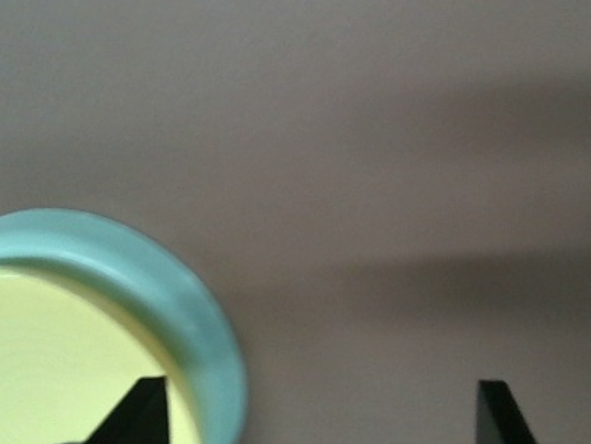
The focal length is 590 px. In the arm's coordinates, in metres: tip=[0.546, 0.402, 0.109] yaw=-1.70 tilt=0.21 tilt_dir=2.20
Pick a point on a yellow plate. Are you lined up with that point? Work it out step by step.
Yellow plate: at (5, 362)
Spot straight below the gripper: (379, 253)
Gap right in the image ≈ -0.189 m
Gap up in the image ≈ -0.061 m
Image right, in the arm's axes = (cos(yaw), sin(yaw)) = (cos(-1.70), sin(-1.70)) = (-0.129, -0.992)
Image up, in the arm's axes = (-sin(yaw), cos(yaw)) = (0.992, -0.129)
Move = gap right × image right + gap up × image up = -0.189 × (-0.129, -0.992) + (-0.061) × (0.992, -0.129) = (-0.036, 0.195) m
Target = tip + move = (0.546, 0.402) + (-0.036, 0.195) = (0.510, 0.597) m
Distance to move = √((-0.036)² + 0.195²) = 0.198 m
Lined up (within 0.02 m)? 0.198 ≥ 0.02, so no
